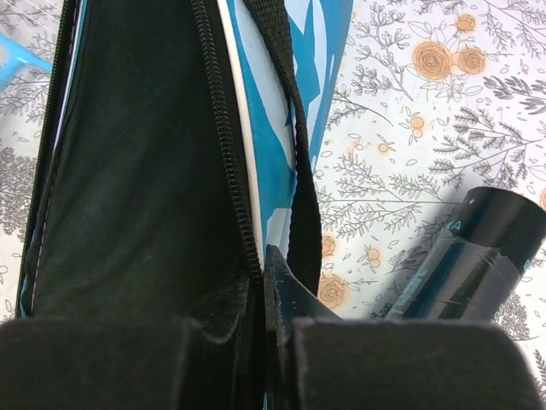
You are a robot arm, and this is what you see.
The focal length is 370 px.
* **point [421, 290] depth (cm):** 28.7
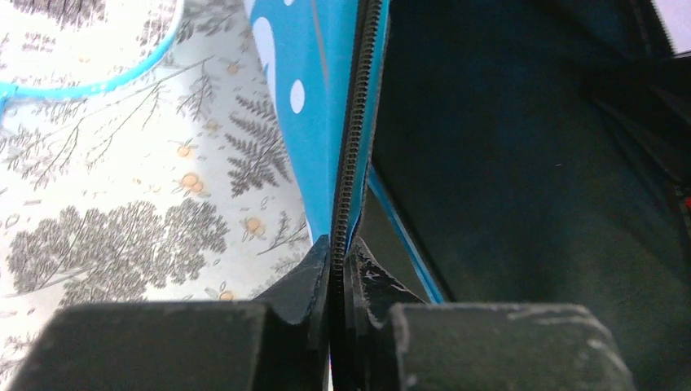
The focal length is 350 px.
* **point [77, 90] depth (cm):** 25.2
